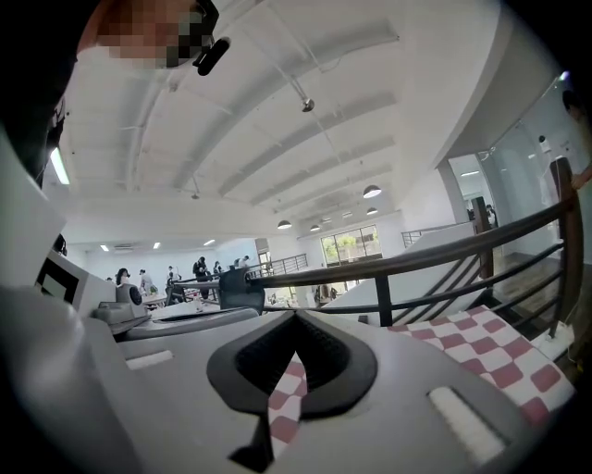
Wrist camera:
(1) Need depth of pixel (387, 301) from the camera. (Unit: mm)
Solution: ~551 millimetres
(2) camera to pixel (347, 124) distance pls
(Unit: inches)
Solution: ~96.8 inches
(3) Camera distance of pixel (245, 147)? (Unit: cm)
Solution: ~270.2 centimetres
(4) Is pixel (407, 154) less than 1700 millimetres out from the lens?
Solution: no
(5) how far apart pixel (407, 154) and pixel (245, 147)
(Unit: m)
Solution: ~3.846 metres
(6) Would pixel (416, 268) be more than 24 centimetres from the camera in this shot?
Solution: yes
